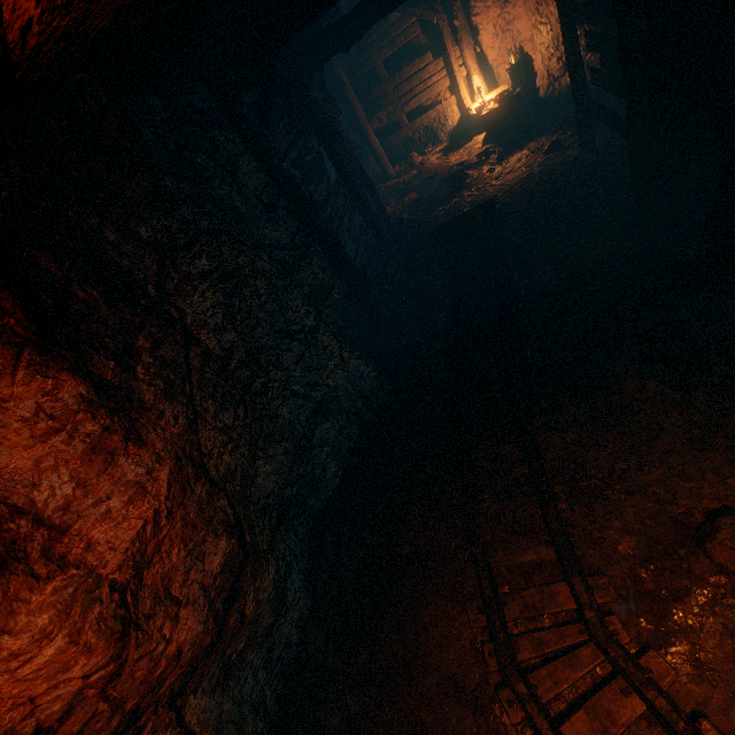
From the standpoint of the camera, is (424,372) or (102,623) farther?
(424,372)

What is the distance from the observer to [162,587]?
256 cm

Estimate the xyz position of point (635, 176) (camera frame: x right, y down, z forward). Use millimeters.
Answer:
(3363, -2398, 4609)

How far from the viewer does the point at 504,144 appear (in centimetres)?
930

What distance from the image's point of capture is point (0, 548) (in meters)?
1.81

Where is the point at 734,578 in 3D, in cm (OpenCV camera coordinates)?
(255, 147, 256)

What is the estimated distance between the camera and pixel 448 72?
35.4 ft

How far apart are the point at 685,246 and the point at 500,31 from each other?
9729 millimetres

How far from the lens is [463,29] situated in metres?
9.80

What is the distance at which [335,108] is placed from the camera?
8.03 metres

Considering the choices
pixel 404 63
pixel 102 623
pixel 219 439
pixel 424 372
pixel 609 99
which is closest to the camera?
pixel 102 623

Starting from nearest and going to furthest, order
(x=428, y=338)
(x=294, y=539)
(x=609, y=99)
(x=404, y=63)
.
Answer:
(x=294, y=539)
(x=428, y=338)
(x=609, y=99)
(x=404, y=63)

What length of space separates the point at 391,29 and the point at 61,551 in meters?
13.3

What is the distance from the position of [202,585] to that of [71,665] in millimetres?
1018

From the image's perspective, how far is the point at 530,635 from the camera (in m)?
2.91

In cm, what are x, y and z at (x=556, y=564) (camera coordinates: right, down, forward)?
(162, 169, 316)

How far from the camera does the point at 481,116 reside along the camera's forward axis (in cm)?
1009

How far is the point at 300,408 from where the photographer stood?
15.8 feet

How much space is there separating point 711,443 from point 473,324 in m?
3.14

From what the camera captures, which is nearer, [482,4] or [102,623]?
[102,623]

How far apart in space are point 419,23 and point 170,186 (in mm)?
10617

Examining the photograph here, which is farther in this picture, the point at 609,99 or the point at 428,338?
the point at 609,99

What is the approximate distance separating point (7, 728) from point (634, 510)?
4.23 meters
